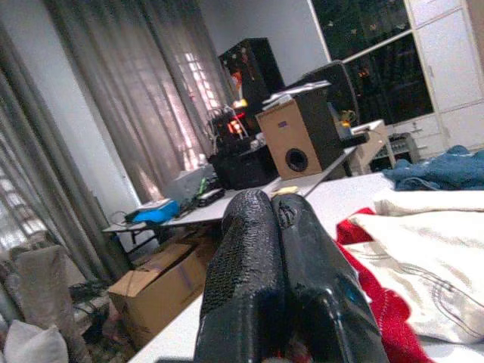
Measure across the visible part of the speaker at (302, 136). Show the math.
Real span ≈ 31.7 cm
Opposite edges: (290, 100), (314, 173)
Span in pixels = √((314 − 290)² + (173 − 100)²) = 77 px
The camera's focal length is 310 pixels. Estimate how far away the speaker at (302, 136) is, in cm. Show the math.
Depth = focal length × real span / span in pixels = 310 × 31.7 / 77 = 127.6 cm
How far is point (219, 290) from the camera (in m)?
0.06
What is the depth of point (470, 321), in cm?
35.4
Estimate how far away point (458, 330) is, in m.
0.36
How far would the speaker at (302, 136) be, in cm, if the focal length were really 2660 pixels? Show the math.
Depth = focal length × real span / span in pixels = 2660 × 31.7 / 77 = 1095.1 cm
